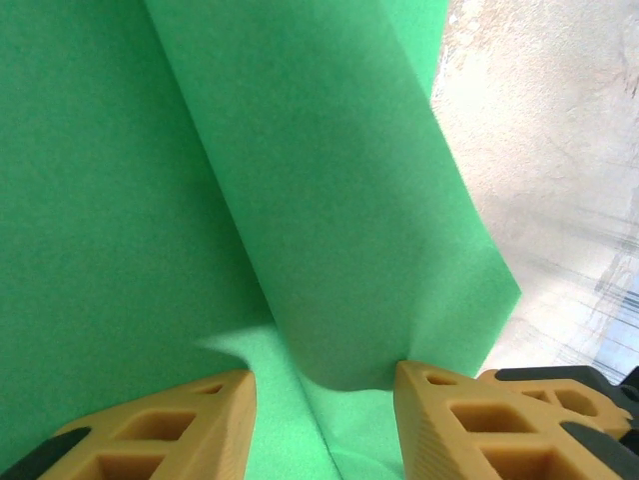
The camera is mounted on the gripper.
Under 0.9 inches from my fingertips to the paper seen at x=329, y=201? No.
